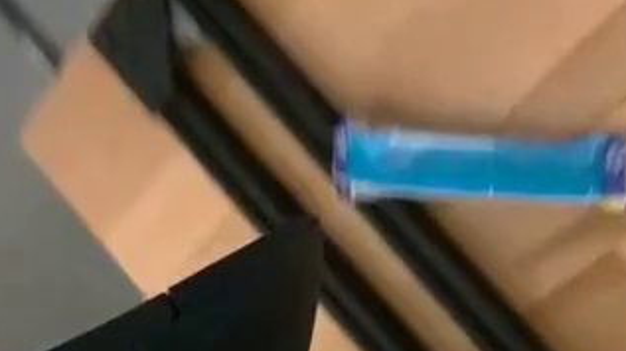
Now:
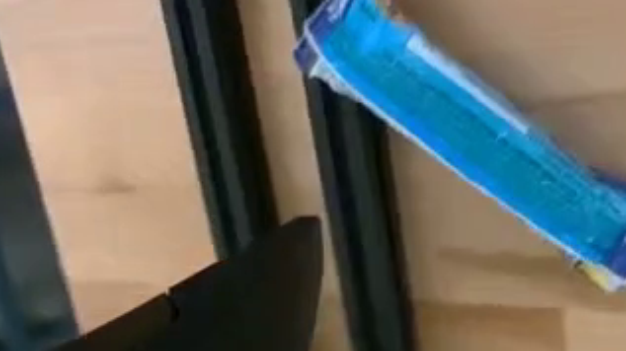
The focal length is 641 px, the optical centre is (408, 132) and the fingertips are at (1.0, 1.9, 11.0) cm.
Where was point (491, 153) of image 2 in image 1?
[482, 174]
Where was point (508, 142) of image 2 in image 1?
[486, 162]
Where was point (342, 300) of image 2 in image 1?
[479, 350]
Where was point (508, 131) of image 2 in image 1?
[481, 155]
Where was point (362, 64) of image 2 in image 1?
[375, 173]
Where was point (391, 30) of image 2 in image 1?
[378, 140]
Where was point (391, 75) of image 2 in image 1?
[394, 168]
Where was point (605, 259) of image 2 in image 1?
[604, 191]
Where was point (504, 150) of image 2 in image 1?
[488, 167]
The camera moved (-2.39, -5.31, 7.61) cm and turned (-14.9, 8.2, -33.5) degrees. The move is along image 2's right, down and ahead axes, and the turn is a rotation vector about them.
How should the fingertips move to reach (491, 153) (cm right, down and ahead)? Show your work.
In image 1: (482, 174)
Lens distortion: small
Corrected for the turn = (482, 174) rotated by (14.9, -8.2, 33.5) degrees = (407, 23)
Disparity in y = 23 - 153 = -130 px
Pixels from centre = 23 - 132 = -109 px
Depth = (focal length * move down - pixels from centre * move ahead) / disparity = (641 * (-5.31) - (-109) * 7.61) / (-130) = (-3403.71 - (-829.49)) / (-130) = -2574.22 / (-130) = 19.8 cm
Right of the camera = (x - centre x) * depth / focal length = (491 - 408) * 19.8 / 641 = 2.6 cm
Down from the camera = (y - centre y) * depth / focal length = (153 - 132) * 19.8 / 641 = 0.6 cm
Offset = (right, down, depth) - fingertips = (2.6, 0.6, 19.8) - (1.0, 1.9, 11.0) = (1.6, -1.3, 8.8) cm
Between the fingers? no
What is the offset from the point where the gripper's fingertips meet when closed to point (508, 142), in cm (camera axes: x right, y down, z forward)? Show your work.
In image 1: (486, 162)
Lens distortion: small
Corrected for the turn = (486, 162) rotated by (14.9, -8.2, 33.5) degrees = (417, 15)
Disparity in y = 15 - 142 = -127 px
Pixels from centre = 15 - 132 = -117 px
Depth = (focal length * move down - pixels from centre * move ahead) / disparity = (641 * (-5.31) - (-117) * 7.61) / (-127) = (-3403.71 - (-890.37)) / (-127) = -2513.34 / (-127) = 19.8 cm
Right of the camera = (x - centre x) * depth / focal length = (508 - 408) * 19.8 / 641 = 3.1 cm
Down from the camera = (y - centre y) * depth / focal length = (142 - 132) * 19.8 / 641 = 0.3 cm
Offset = (right, down, depth) - fingertips = (3.1, 0.3, 19.8) - (1.0, 1.9, 11.0) = (2.1, -1.6, 8.8) cm
Between the fingers? no
